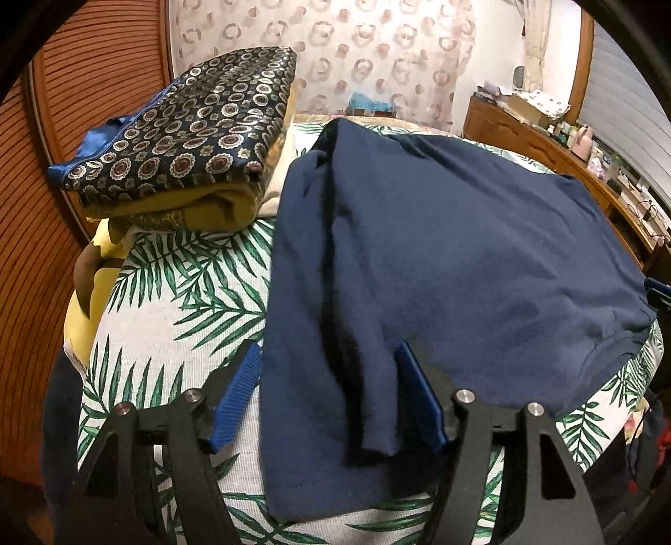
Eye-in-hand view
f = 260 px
Between the point at (315,470) and the point at (127,202), the object deeper in the scene is the point at (127,202).
Between the point at (304,325) and the point at (329,113), the lens is nearest to the point at (304,325).
The distance separating the point at (174,367) and the point at (456,415) is roughly 13.7 centimeters.
The estimated depth of the point at (174,367) from the camera is 12.0 centimeters.
